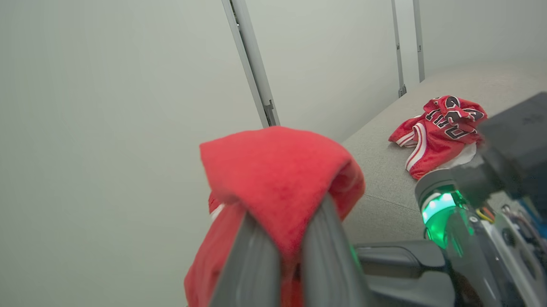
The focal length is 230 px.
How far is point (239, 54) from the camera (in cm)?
69.3
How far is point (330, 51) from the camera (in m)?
0.980
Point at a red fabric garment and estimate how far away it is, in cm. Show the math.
Pixel: (440, 131)
Opposite edges: (423, 109), (456, 156)
Size in the image = sqrt((456 - 423)**2 + (156 - 109)**2) = 57 px
Physical size ~ 11.2 cm
Depth = focal length * physical size / size in the image = 230 * 11.2 / 57 = 45.2 cm
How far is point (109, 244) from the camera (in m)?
0.497
